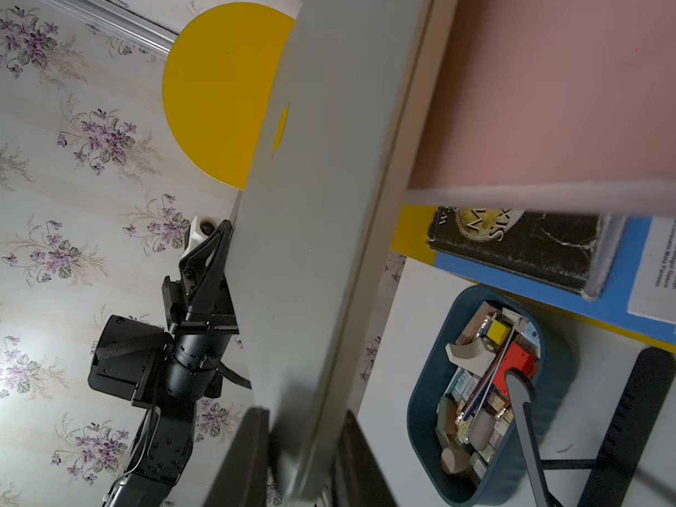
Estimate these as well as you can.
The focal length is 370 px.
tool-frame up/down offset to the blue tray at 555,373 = 0.24 meters down
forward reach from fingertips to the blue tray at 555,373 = 0.23 meters
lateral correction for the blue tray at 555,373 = right
